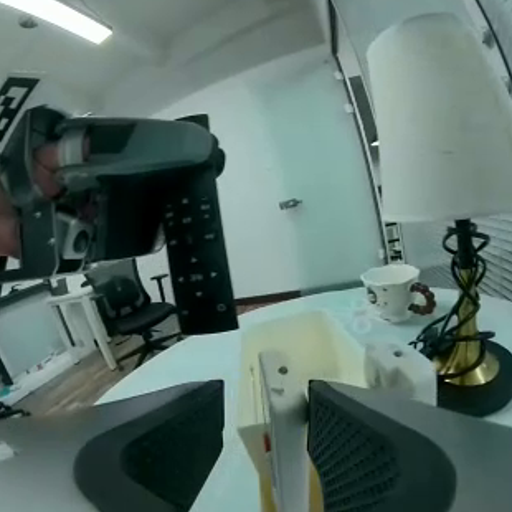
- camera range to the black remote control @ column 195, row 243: 16 cm
